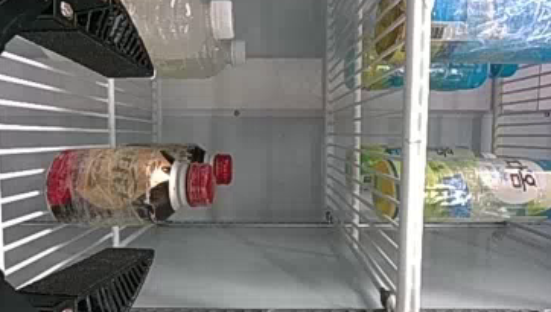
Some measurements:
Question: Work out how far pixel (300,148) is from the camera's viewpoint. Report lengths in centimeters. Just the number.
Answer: 56.5

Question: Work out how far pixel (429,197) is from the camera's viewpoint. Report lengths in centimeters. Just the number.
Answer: 27.3

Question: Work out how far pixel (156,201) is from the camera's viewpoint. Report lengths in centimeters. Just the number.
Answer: 26.5

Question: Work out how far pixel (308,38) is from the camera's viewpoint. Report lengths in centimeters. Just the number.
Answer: 54.9

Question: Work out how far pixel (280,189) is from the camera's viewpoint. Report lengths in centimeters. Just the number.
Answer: 56.7

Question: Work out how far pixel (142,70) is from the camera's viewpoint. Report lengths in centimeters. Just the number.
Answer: 17.6

